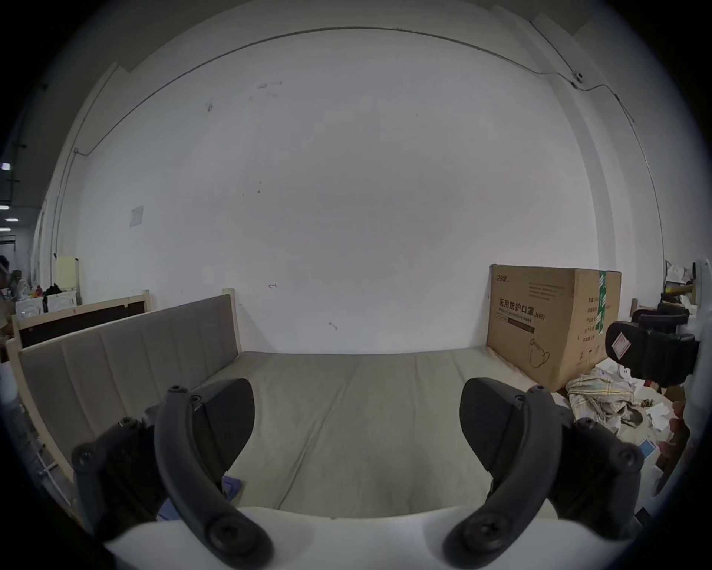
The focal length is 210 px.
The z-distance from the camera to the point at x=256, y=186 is 41 in.
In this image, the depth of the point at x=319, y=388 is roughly 31 in.
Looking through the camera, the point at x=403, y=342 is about 45 in away.
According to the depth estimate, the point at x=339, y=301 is 44 in from the camera.
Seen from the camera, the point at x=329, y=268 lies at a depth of 43 in.
